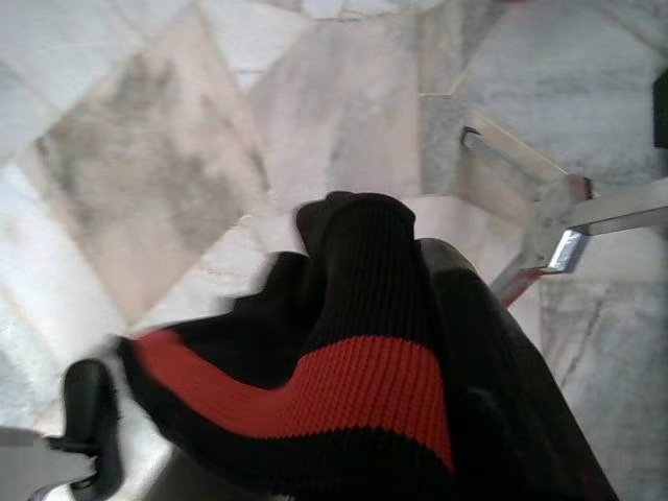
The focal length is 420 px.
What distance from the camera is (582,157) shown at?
26.86 inches

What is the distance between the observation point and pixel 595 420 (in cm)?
65.0

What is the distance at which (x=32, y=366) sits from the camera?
0.598 m

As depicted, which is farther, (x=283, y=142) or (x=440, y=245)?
(x=283, y=142)

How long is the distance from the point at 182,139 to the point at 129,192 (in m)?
0.112

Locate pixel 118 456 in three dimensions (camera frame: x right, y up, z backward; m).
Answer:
(-0.290, -0.281, -0.553)

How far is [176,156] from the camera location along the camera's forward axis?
63.8 cm

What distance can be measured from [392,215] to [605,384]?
2.418ft

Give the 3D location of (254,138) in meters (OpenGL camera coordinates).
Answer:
(-0.127, 0.165, -0.648)

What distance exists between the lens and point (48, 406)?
0.596m

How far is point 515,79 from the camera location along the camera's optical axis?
68.8 centimetres

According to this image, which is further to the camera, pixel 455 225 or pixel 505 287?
pixel 455 225

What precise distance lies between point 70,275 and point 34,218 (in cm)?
9.9

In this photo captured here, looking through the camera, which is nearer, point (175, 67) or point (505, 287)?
point (505, 287)

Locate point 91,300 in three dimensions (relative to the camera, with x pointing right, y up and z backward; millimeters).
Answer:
(-360, -80, -611)

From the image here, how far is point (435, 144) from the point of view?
2.188 feet

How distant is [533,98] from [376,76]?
0.862ft

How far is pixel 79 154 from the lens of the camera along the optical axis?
626 millimetres

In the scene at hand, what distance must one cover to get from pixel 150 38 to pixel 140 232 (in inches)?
11.96

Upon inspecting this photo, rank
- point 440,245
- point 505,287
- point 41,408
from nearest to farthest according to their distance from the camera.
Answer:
point 440,245 → point 505,287 → point 41,408

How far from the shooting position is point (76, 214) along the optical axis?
0.619 metres

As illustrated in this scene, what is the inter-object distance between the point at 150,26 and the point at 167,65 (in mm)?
68

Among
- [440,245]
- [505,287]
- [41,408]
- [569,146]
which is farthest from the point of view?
[569,146]
